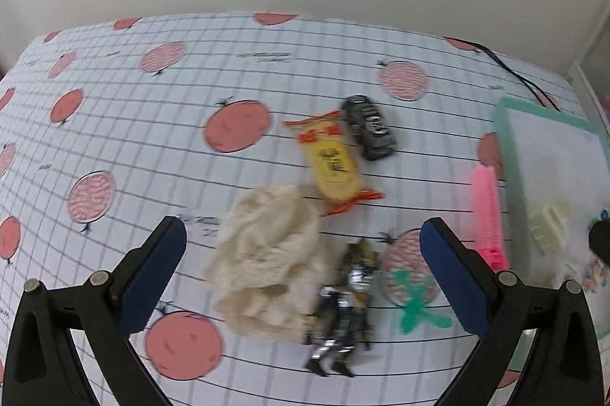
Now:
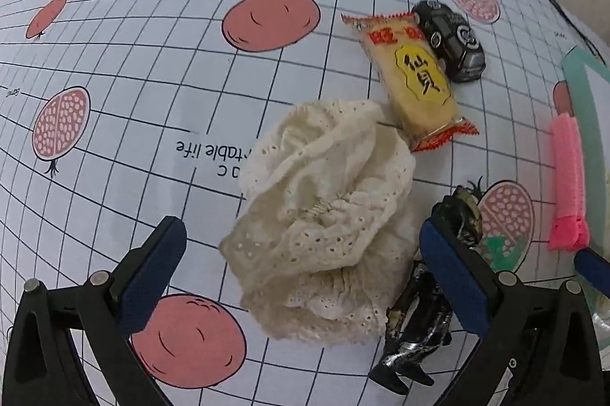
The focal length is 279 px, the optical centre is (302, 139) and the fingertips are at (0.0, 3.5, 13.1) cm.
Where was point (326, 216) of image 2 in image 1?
[263, 257]
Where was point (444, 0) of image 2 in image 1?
[372, 89]
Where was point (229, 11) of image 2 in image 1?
[208, 121]
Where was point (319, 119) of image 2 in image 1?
[264, 198]
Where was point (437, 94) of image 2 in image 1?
[345, 174]
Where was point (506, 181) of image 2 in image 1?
[417, 229]
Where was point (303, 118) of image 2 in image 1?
[254, 198]
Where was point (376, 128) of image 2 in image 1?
[295, 203]
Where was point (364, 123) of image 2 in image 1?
[284, 201]
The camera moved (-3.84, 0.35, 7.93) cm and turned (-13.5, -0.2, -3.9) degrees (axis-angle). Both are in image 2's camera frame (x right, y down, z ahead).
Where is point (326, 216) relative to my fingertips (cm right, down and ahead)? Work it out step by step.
In image 1: (263, 257)
Lens distortion: too large to triangulate
Estimated depth ≈ 10.3 cm
Right of the camera = (x - centre x) · depth / focal length = (326 - 302) · 10.3 / 279 = 0.9 cm
Down from the camera = (y - centre y) · depth / focal length = (216 - 139) · 10.3 / 279 = 2.8 cm
From the fingertips = (right, down, depth) - fingertips = (0.9, 2.8, 10.3) - (0.0, 3.5, 13.1) = (0.9, -0.7, -2.8) cm
Between the fingers? maybe
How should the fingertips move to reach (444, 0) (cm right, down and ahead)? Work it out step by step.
In image 1: (372, 89)
Lens distortion: too large to triangulate
Estimated depth ≈ 19.9 cm
Right of the camera ≈ 12.5 cm
Down from the camera ≈ -12.2 cm
From the fingertips = (right, down, depth) - fingertips = (12.5, -12.2, 19.9) - (0.0, 3.5, 13.1) = (12.5, -15.7, 6.8) cm
Between the fingers? no
